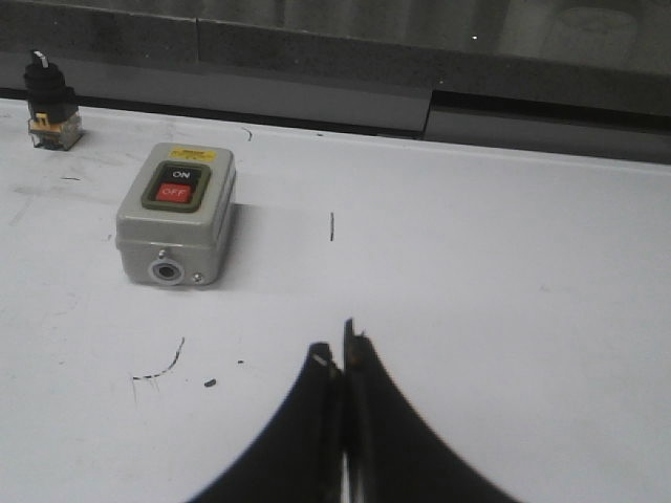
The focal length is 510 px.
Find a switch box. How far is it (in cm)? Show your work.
Position in the image: (175, 213)
Endpoints: (119, 209), (229, 221)
Span in the image = sqrt((229 - 119)**2 + (221 - 209)**2) = 111 px
Real span ~ 6.8 cm
Distance from the camera = focal length * real span / span in the image = 510 * 6.8 / 111 = 31.2 cm
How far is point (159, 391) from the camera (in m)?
0.263
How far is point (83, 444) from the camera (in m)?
0.236
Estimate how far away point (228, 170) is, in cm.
34.9
